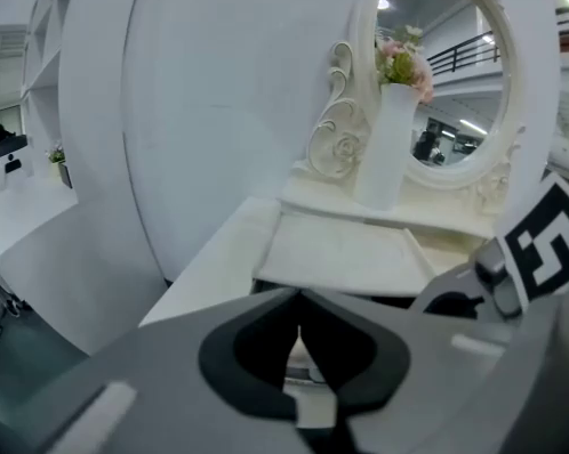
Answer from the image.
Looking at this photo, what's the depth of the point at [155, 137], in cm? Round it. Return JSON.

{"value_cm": 46}

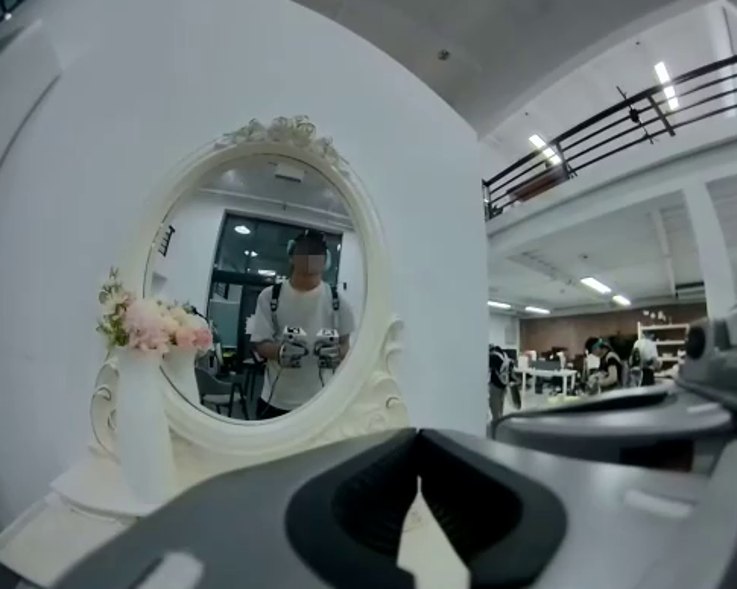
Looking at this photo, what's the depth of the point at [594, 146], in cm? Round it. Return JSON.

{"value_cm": 159}

